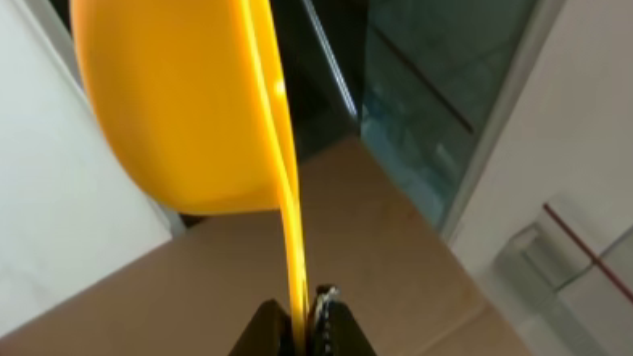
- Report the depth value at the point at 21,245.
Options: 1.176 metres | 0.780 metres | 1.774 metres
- 0.780 metres
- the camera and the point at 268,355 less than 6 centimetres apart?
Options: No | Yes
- No
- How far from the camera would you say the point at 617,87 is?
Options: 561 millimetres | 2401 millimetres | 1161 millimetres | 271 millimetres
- 1161 millimetres
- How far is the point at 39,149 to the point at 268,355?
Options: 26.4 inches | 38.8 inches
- 26.4 inches
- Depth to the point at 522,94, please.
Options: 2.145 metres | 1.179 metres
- 1.179 metres
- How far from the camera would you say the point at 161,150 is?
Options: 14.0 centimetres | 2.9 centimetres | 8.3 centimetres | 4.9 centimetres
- 8.3 centimetres
